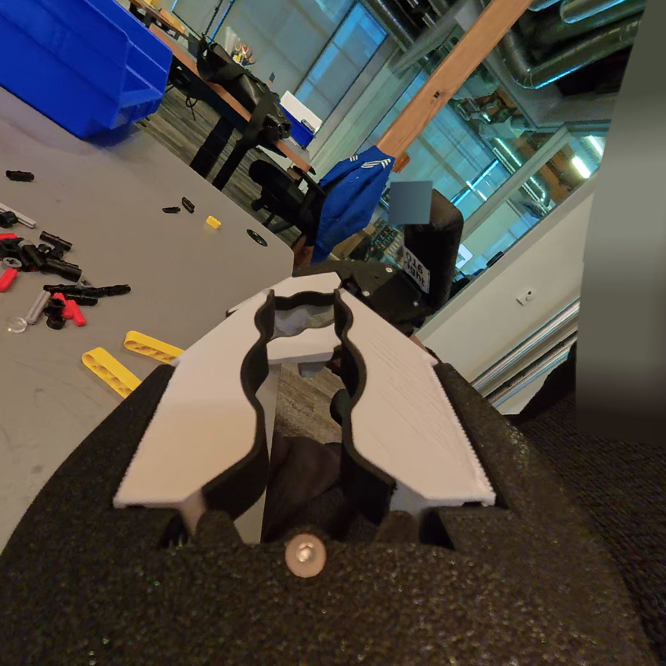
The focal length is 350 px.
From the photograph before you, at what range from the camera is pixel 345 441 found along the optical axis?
7.5cm

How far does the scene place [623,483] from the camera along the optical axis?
7.48 inches

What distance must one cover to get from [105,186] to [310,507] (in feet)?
1.007

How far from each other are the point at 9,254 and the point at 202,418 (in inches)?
6.84

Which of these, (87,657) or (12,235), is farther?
(12,235)

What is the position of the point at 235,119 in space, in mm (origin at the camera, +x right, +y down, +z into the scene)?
(-407, -869, 1414)

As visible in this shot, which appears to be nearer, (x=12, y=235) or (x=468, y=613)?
(x=468, y=613)

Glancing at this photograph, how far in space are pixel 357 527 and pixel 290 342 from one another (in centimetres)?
13.5

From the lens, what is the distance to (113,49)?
28.1cm

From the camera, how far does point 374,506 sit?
73 millimetres

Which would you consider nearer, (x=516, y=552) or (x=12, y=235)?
(x=516, y=552)

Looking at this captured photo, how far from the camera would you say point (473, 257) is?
15.134 ft

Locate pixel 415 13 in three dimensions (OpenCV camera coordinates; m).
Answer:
(1.067, -4.271, 4.821)

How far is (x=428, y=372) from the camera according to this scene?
0.094m

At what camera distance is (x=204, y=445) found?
71mm

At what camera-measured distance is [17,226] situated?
19.1 cm

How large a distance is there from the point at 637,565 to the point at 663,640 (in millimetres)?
26

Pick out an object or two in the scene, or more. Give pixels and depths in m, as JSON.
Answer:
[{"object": "blue bin", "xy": [23, 20], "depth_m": 0.262}]
